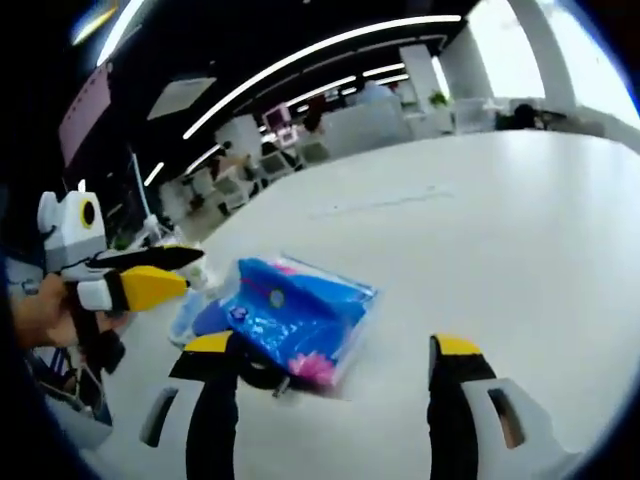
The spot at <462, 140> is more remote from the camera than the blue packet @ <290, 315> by 425 millimetres.
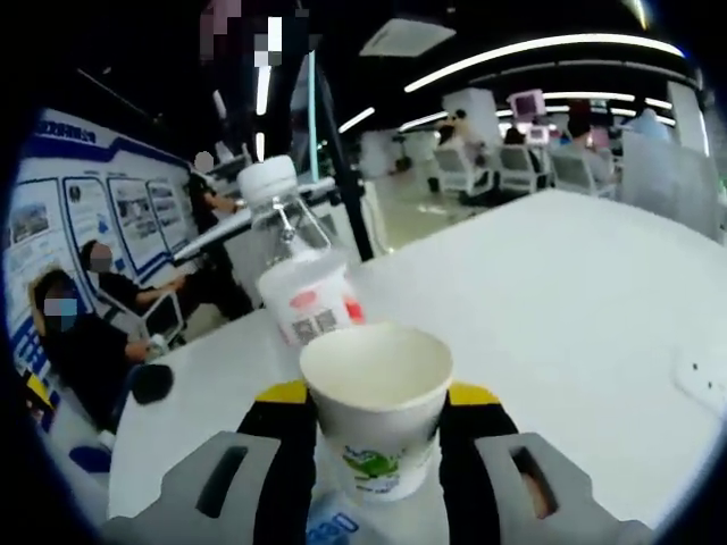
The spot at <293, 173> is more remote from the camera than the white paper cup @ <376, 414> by 48 millimetres.
